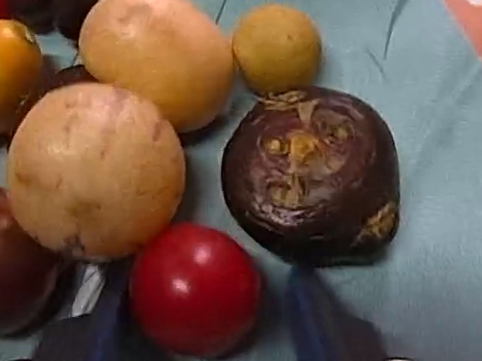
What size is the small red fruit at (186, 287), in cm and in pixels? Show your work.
Physical size ≈ 3.0 cm
Edge pixels: (131, 269), (260, 312)
Size in the image = √((260 - 131)² + (312 - 269)²) = 136 px
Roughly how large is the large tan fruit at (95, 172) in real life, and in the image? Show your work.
Physical size ≈ 4.0 cm
Edge pixels: (11, 139), (178, 206)
Size in the image = √((178 - 11)² + (206 - 139)²) = 180 px
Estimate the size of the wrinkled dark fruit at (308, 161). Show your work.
Physical size ≈ 4.4 cm
Edge pixels: (301, 87), (318, 265)
Size in the image = √((318 - 301)² + (265 - 87)²) = 179 px
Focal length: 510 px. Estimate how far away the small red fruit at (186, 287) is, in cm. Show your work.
Depth = focal length × physical size / size in the image = 510 × 3.0 / 136 = 11.2 cm
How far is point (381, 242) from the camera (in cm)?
11.4
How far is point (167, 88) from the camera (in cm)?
12.7
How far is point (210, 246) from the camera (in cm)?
10.8
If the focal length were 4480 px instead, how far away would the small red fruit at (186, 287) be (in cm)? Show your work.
Depth = focal length × physical size / size in the image = 4480 × 3.0 / 136 = 98.8 cm
